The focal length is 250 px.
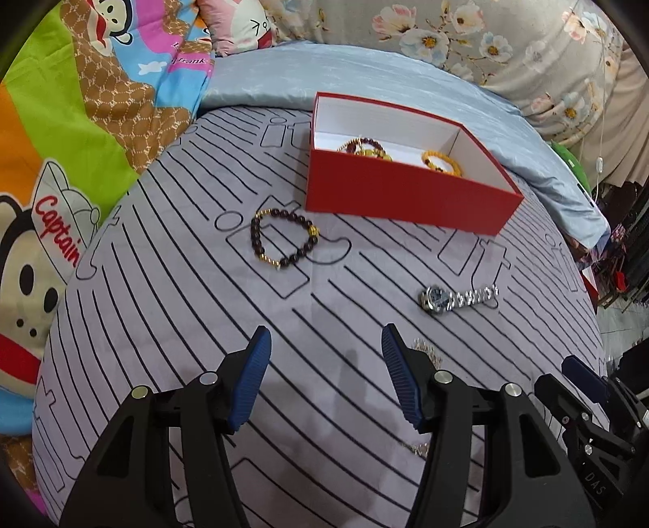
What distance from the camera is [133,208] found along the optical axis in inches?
8.03

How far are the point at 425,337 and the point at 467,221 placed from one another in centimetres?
13.8

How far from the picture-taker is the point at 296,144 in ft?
0.990

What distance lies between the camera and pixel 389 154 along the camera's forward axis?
31.3cm

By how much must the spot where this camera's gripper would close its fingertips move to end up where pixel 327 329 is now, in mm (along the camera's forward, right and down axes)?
(37, 2, 10)

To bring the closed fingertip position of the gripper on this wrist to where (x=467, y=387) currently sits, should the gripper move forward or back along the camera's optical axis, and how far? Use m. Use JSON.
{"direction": "back", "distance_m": 0.064}

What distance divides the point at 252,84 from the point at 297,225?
347mm

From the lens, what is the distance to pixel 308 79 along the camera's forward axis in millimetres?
405

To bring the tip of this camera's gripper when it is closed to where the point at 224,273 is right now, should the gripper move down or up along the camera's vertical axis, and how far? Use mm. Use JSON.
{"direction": "up", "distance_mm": 27}

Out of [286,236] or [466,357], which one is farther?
[286,236]

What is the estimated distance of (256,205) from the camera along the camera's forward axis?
0.226 meters

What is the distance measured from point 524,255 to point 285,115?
41.0 centimetres

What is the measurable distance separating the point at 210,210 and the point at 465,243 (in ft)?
0.844

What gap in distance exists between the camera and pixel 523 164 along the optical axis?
372mm

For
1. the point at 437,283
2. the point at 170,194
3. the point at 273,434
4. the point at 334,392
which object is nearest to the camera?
the point at 273,434

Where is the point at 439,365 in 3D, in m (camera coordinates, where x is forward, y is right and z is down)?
(0.159, 0.085, 0.074)

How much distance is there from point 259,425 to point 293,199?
0.640 feet

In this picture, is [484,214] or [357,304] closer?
[357,304]

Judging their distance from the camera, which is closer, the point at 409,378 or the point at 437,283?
the point at 409,378

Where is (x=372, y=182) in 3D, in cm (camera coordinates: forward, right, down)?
(19.7, 3.9, -6.7)

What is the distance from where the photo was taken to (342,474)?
0.110m

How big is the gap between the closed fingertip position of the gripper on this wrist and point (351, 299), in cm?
5.6

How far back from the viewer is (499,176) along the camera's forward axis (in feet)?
0.767

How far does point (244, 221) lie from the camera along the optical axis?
0.211 metres

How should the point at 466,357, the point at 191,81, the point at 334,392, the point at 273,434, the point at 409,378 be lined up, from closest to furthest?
the point at 409,378 → the point at 273,434 → the point at 334,392 → the point at 466,357 → the point at 191,81

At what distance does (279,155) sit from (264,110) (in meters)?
0.160

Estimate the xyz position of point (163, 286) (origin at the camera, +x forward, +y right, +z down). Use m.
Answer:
(0.164, -0.125, 0.018)
